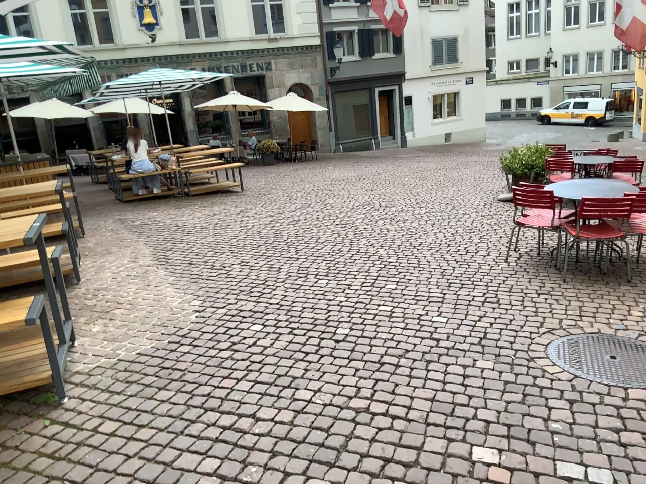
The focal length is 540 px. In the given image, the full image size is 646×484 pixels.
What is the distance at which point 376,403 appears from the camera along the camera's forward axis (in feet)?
9.07

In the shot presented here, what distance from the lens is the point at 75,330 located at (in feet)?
12.6

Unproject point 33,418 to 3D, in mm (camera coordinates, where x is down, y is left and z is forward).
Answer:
(923, 1489, 2803)

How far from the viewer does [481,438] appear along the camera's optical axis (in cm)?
245

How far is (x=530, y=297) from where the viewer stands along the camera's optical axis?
426 centimetres

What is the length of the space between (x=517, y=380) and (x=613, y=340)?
97 cm

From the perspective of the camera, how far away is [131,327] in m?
3.91

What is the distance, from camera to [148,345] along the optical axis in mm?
3586

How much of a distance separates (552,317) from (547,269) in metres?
1.21

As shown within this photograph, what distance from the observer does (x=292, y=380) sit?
3033 mm

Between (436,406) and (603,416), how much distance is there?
2.60ft

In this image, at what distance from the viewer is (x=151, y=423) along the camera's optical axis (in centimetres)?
266

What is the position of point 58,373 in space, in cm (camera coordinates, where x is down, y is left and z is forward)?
(74, 146, 302)

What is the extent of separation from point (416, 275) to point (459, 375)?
1935 millimetres

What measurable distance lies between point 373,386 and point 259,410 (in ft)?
2.11

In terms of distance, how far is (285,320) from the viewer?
3939mm

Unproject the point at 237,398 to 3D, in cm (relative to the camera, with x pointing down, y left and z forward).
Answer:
(83, 43, 286)
